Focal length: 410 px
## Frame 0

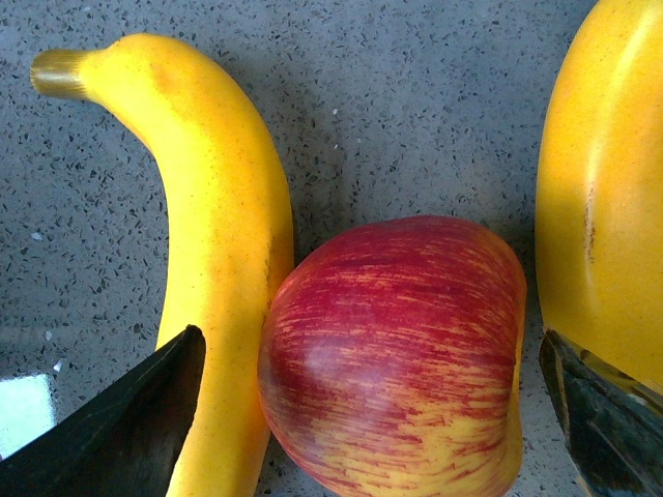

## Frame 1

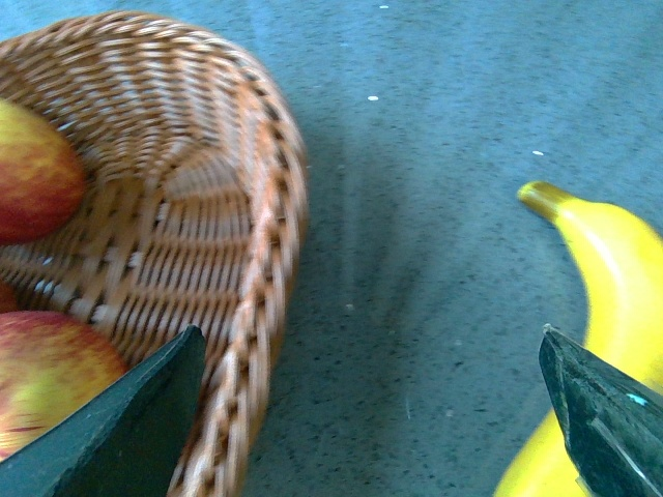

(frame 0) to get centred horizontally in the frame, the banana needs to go right.
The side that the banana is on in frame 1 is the right.
